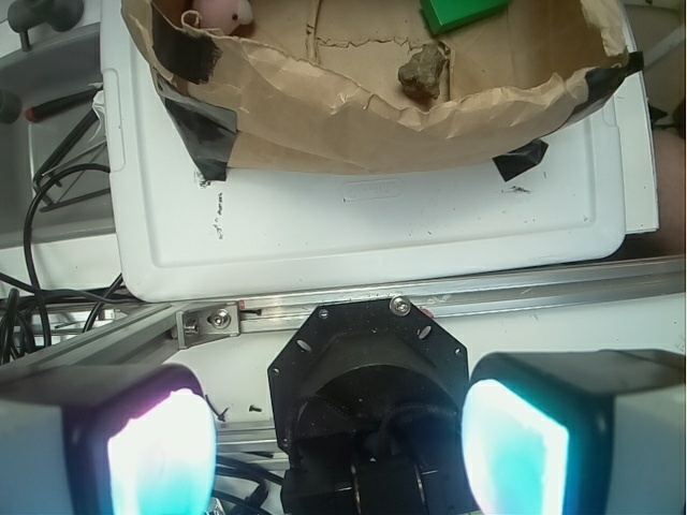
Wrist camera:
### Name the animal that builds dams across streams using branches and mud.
The beaver

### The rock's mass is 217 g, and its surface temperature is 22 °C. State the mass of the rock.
The rock's mass is 217 g.

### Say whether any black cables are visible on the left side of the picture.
Yes, there are.

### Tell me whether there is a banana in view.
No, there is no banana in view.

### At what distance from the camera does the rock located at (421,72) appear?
23.1 cm

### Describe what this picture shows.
A robot gripper with two brightly glowing fingertips is above a workspace with a white plastic lid, on which sits an open brown paper or cardboard container holding a few small objects.

